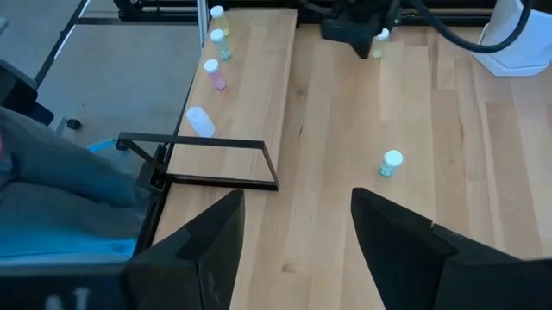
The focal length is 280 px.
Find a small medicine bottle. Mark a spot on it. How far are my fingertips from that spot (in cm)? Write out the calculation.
Where the fingertips would meet: at (302, 199), depth: about 10.9 cm
Small medicine bottle: at (217, 34), depth: about 53.3 cm
Ahead = object depth - fingertip depth = 53.3 - 10.9 = 42.4 cm
Right of the fingertips: about -12.1 cm
Down from the fingertips: about -24.7 cm
Straight-line distance = sqrt(ahead^2 + right^2 + down^2) = sqrt(42.4^2 + (-12.1)^2 + (-24.7)^2) = 50.5 cm
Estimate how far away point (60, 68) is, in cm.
200.0
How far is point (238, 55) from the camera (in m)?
0.589
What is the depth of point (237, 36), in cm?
61.2
